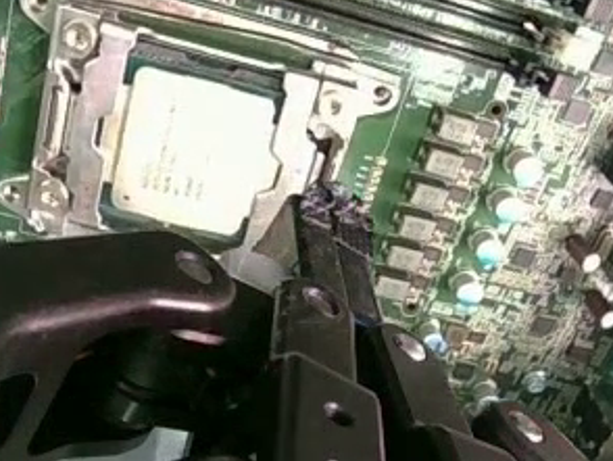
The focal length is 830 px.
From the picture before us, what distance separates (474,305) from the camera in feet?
0.86

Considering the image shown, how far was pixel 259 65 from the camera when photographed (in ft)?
0.72

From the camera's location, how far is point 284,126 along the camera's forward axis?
0.738 ft

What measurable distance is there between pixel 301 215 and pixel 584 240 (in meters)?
0.13

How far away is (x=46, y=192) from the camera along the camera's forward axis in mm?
232

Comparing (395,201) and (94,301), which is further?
(395,201)

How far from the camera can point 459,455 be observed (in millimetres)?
97

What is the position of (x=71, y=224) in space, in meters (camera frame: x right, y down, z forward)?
(-0.069, -0.002, 0.239)

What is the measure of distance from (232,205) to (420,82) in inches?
2.42

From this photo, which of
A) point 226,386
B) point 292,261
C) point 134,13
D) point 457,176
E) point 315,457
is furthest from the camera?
point 457,176

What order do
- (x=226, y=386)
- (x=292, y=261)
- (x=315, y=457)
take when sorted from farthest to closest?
(x=292, y=261), (x=226, y=386), (x=315, y=457)

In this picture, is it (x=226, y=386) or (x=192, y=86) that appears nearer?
(x=226, y=386)

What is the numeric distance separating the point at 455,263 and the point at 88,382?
0.549 feet

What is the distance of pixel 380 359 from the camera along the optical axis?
12.2 cm

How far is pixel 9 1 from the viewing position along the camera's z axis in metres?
0.21

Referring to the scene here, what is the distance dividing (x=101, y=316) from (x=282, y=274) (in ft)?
0.15

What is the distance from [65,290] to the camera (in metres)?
0.09

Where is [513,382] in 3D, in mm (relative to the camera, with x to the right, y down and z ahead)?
(69, 51, 276)

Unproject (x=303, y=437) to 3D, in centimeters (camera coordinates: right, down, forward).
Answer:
(0.0, 2.2, 8.5)

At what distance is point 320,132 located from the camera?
232 mm

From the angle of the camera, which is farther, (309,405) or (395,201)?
(395,201)

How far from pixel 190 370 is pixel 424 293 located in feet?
0.52

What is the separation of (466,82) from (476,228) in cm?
4.4
